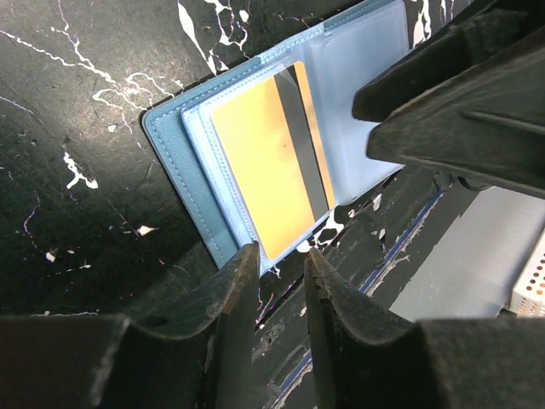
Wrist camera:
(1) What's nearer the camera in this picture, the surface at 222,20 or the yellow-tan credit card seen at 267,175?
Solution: The surface at 222,20
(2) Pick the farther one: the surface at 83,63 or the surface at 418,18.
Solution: The surface at 418,18
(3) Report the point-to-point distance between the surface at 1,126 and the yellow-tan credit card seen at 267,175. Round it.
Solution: About 10 cm
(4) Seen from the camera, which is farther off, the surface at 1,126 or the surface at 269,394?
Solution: The surface at 269,394
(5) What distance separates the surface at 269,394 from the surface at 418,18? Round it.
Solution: About 27 cm
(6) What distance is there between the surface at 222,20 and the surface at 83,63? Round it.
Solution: About 6 cm
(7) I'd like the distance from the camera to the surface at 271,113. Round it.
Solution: About 17 cm
